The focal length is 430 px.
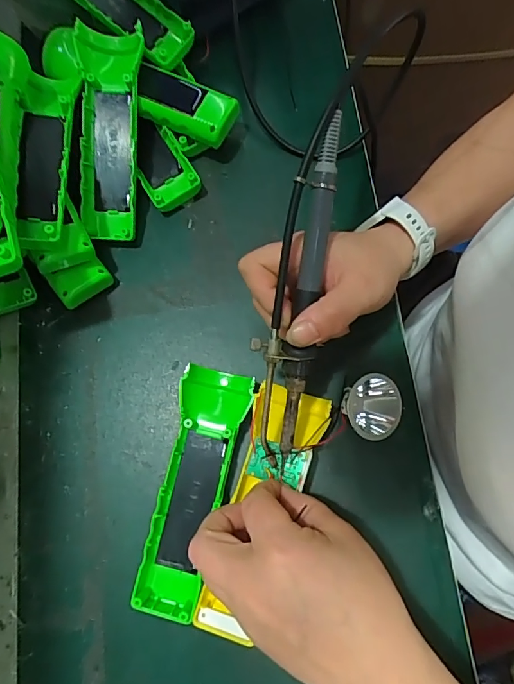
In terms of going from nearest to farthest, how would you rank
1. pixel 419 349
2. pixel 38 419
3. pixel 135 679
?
pixel 135 679
pixel 38 419
pixel 419 349

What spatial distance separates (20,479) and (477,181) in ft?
1.315

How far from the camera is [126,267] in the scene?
35.2 cm

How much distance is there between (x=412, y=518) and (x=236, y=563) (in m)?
0.149

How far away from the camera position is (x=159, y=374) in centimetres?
33.0

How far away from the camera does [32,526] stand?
0.309 m

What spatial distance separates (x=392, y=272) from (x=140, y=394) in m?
0.201

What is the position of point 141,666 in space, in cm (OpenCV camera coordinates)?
(-7.7, 21.5, 28.5)

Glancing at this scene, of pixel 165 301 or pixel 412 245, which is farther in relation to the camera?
pixel 165 301

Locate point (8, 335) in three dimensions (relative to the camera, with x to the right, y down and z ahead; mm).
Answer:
(-197, -5, 341)

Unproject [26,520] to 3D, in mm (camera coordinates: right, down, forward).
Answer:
(-166, 129, 309)

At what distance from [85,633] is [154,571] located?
0.059m

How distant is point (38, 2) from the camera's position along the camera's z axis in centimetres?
36.6

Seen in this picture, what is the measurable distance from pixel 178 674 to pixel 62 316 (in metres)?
0.267

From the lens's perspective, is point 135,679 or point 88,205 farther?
point 88,205

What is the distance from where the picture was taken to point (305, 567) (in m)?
0.199

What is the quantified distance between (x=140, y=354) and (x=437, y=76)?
0.695 m

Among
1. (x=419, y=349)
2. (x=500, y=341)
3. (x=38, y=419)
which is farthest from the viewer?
(x=419, y=349)

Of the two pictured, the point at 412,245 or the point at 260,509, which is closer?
the point at 260,509

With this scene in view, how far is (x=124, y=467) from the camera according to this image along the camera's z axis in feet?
1.040

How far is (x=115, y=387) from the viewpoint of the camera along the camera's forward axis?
0.329 m

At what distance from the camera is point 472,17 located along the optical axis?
0.757 meters

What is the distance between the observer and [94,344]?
339 mm
